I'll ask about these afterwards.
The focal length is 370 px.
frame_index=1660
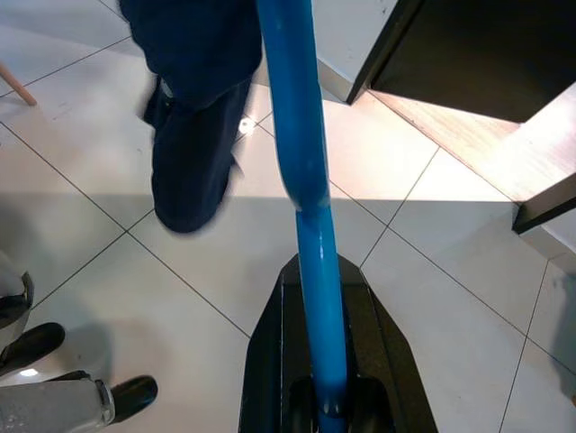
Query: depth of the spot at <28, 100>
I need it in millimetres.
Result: ~1045 millimeters
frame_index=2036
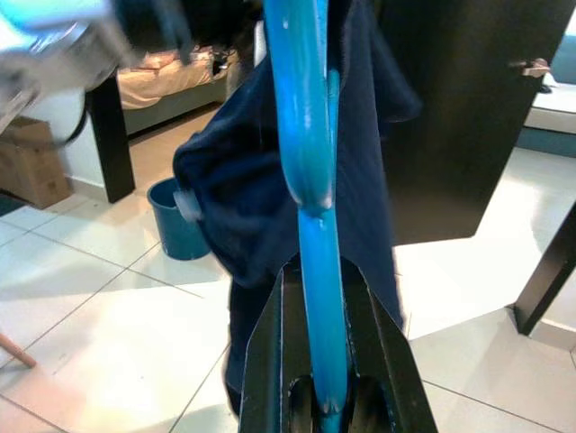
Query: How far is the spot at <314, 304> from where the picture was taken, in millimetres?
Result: ~65 millimeters
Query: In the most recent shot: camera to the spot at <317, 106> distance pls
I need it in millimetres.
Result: ~60 millimeters
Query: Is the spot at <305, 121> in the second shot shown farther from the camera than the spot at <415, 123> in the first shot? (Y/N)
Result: N
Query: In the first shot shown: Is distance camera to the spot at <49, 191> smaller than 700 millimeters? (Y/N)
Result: N
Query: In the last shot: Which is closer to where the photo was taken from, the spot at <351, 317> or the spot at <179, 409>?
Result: the spot at <351, 317>
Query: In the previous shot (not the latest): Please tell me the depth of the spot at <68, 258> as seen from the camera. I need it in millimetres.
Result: ~874 millimeters
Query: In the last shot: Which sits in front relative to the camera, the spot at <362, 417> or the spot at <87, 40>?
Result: the spot at <362, 417>
